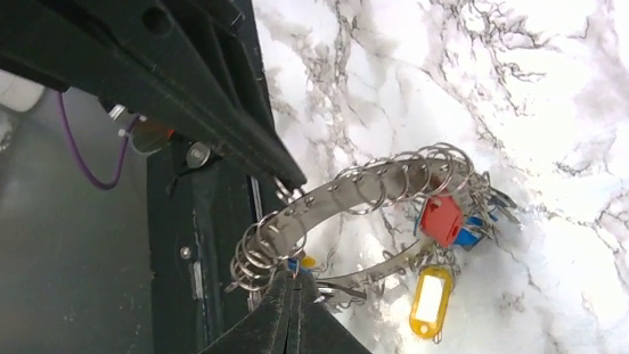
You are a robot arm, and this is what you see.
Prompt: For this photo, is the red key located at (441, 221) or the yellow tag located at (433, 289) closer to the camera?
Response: the red key

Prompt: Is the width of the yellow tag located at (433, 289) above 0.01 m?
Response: yes

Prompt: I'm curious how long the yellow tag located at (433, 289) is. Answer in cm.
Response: 4.9 cm

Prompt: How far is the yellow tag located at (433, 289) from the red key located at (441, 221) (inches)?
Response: 3.9 in

